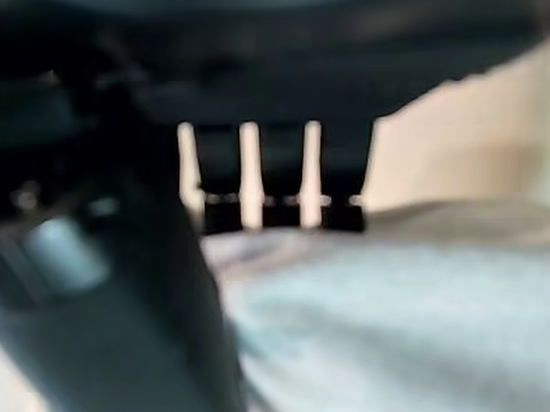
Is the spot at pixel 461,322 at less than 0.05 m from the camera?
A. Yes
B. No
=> B. No
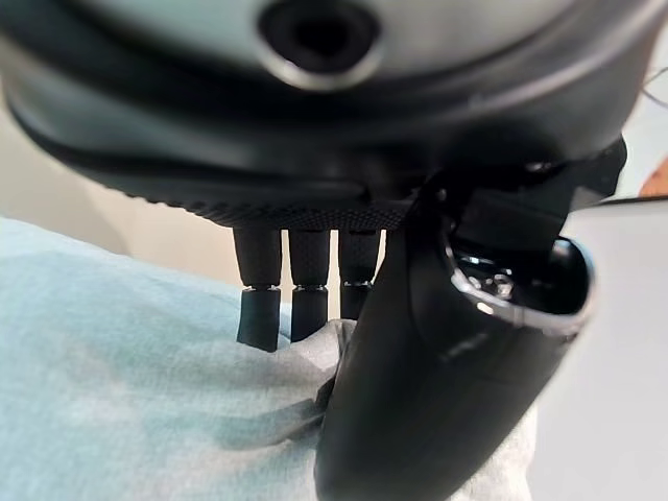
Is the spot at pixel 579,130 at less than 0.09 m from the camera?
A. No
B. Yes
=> B. Yes
